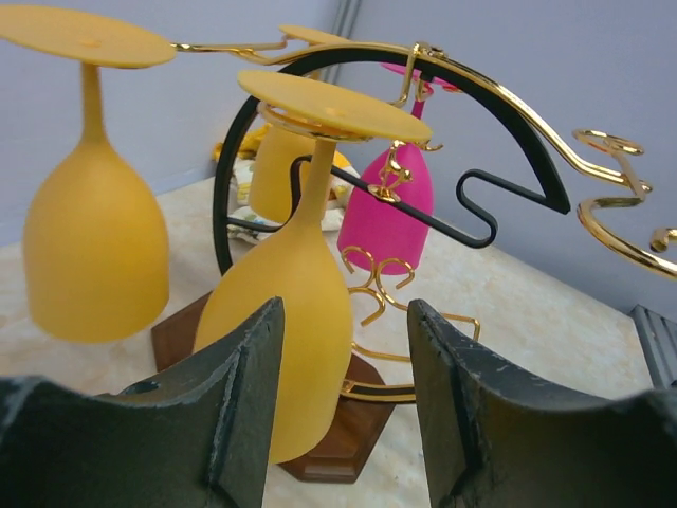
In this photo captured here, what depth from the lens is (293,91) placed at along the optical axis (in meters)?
0.156

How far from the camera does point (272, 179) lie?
0.403m

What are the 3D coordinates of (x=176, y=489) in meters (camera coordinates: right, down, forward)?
(-0.026, 0.036, 0.063)

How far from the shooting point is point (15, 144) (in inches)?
15.60

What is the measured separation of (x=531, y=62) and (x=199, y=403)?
79.6cm

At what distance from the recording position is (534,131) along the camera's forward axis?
0.219 m

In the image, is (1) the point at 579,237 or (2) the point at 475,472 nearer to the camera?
(2) the point at 475,472

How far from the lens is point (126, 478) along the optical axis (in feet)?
0.166

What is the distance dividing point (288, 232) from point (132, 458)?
131mm

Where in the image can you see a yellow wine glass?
(288,339)

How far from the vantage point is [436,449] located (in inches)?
3.96

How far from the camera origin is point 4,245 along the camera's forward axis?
1.329 feet

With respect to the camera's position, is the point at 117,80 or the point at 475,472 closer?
the point at 475,472

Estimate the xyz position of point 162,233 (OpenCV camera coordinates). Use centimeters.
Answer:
(-11.0, -1.3, 24.9)

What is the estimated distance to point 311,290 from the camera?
17.7 centimetres

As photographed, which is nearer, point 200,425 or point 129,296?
point 200,425

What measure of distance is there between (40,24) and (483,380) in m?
0.225

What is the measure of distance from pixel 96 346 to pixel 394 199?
27.7 centimetres

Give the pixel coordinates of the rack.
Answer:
(497,90)
